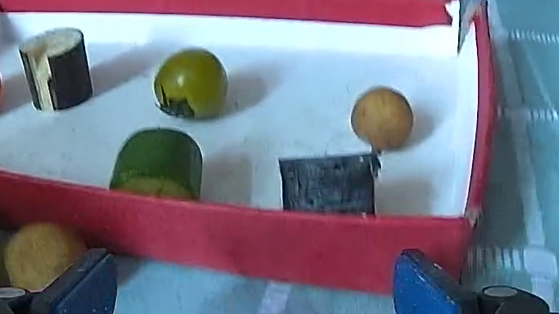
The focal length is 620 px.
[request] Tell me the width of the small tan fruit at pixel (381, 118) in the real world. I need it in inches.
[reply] about 1.1 in
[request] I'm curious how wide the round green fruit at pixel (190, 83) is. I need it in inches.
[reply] about 1.4 in
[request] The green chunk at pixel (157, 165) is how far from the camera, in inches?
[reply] about 8.2 in
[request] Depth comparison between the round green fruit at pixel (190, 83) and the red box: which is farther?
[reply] the round green fruit
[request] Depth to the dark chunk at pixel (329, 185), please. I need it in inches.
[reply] about 7.4 in
